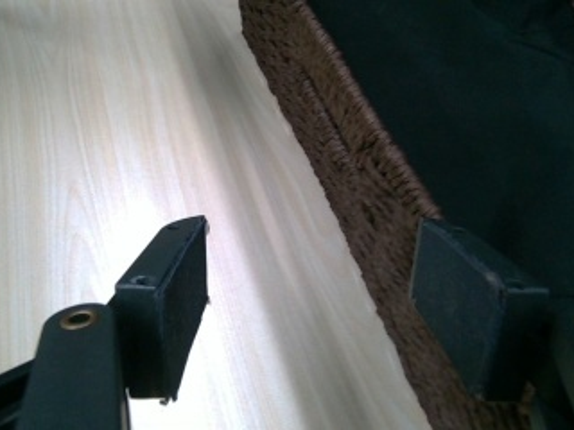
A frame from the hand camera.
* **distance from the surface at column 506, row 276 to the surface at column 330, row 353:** 18 cm
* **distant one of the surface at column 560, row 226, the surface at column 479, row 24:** the surface at column 479, row 24
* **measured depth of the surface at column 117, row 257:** 26 cm
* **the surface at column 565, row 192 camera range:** 21 cm
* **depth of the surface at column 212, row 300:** 25 cm
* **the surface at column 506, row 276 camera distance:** 7 cm
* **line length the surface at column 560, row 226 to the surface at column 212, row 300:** 20 cm
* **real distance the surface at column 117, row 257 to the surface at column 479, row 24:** 29 cm
